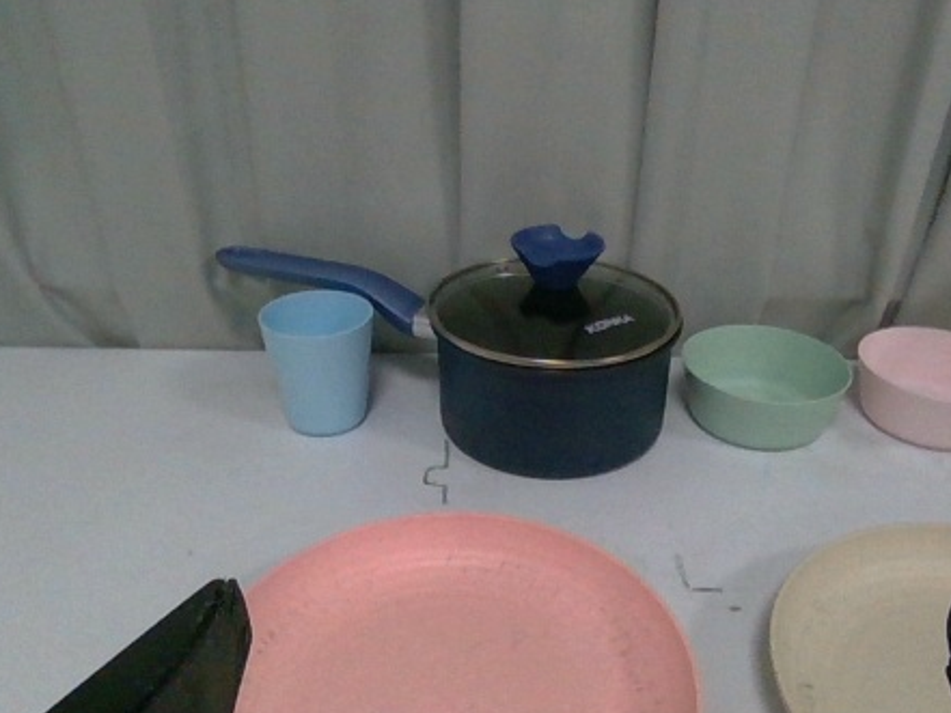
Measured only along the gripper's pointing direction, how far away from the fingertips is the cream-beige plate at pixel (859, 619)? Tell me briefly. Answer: Around 25.3cm forward.
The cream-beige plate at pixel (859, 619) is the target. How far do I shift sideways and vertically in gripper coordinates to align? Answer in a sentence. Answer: Move 17.7cm right and 25.0cm down.
